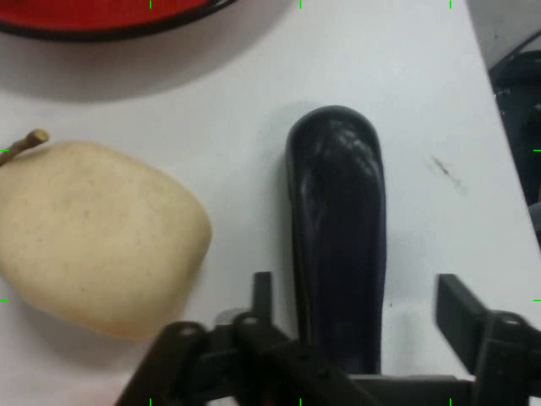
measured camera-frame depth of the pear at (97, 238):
18 cm
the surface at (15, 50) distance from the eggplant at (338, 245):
18 cm
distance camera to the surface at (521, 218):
24 cm
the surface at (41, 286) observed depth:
17 cm
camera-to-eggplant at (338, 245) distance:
21 cm
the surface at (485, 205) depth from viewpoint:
24 cm
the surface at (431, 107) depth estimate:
24 cm
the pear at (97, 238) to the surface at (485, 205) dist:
17 cm
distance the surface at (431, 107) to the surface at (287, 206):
8 cm
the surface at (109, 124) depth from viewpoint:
24 cm
